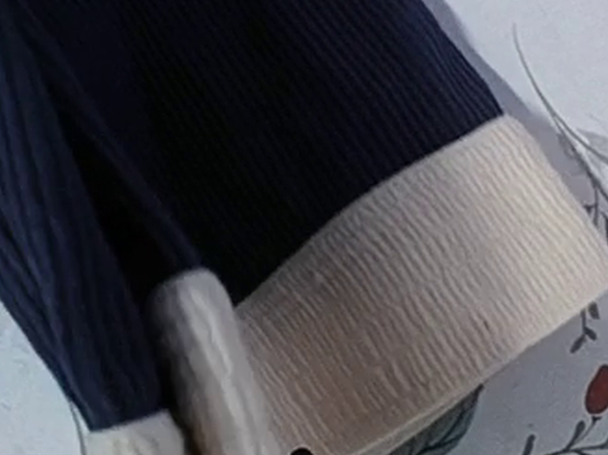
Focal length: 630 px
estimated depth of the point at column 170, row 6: 12 centimeters
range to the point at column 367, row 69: 11 centimeters
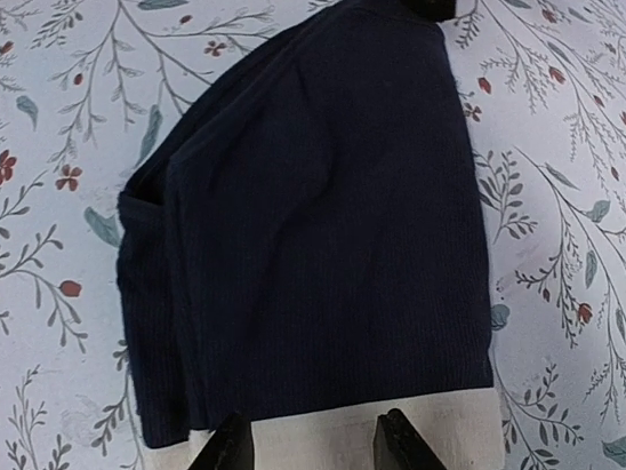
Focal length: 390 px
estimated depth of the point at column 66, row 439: 13 centimeters
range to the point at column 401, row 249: 15 centimeters
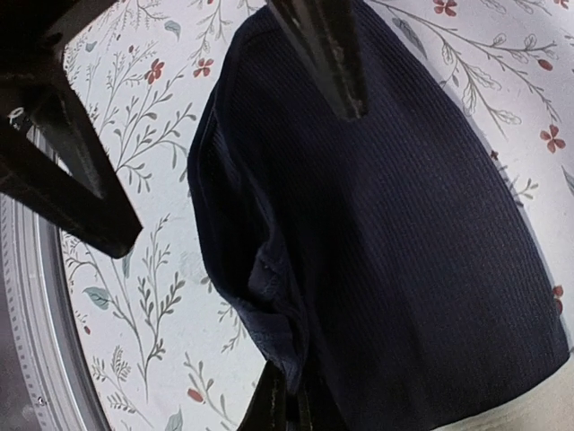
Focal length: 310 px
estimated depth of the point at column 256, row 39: 14 centimeters
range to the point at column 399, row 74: 12 centimeters
